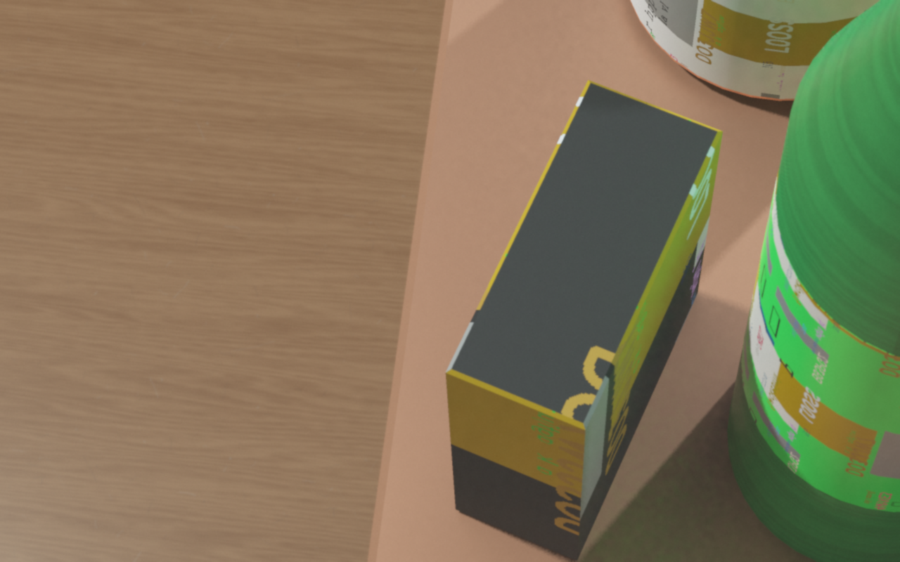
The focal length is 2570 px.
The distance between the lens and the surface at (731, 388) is 21.8 inches.
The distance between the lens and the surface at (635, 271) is 18.9 inches.
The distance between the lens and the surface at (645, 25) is 23.0 inches.
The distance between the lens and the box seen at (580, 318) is 18.7 inches.
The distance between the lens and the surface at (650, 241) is 19.0 inches.
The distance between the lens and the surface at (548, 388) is 18.5 inches.
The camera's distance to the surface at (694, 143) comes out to 19.3 inches.
